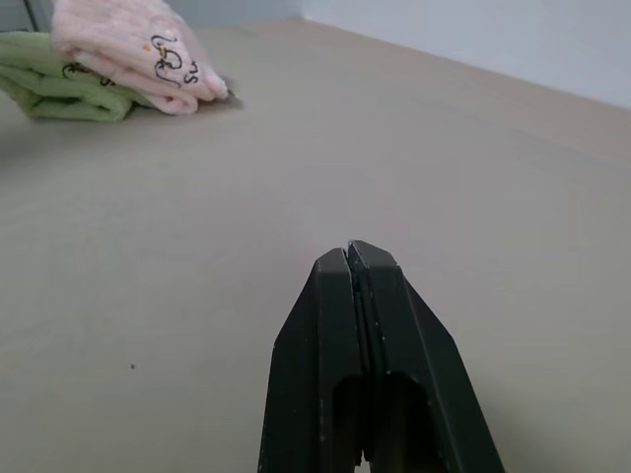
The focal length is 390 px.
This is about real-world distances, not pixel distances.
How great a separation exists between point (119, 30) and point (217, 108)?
116 mm

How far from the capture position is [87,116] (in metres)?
0.390

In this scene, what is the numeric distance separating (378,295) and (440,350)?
0.045 feet

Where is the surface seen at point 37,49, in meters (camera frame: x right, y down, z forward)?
(-0.260, -0.174, 0.367)

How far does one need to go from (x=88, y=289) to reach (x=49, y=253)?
4.4 cm

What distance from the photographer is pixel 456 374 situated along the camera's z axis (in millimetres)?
61

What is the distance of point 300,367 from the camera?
2.42 inches

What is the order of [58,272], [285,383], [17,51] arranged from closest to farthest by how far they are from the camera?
[285,383] → [58,272] → [17,51]

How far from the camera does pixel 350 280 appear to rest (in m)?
0.075

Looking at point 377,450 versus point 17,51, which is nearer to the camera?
point 377,450

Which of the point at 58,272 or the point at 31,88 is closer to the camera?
the point at 58,272

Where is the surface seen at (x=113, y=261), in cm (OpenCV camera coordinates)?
(-11.4, 1.6, 22.3)

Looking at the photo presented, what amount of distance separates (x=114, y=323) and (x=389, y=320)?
0.169 m

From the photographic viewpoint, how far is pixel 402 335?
0.207ft

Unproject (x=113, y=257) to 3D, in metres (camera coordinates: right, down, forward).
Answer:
(-0.116, 0.014, 0.226)

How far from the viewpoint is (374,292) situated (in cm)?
7.0

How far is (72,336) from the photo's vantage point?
184 mm

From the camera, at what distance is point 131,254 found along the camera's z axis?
0.227m

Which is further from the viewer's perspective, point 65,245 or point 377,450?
point 65,245

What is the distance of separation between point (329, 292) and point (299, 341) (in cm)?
1.1

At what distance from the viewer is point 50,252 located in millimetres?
228

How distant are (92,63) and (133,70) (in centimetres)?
3.6

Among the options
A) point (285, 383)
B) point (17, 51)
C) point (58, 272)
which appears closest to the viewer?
point (285, 383)
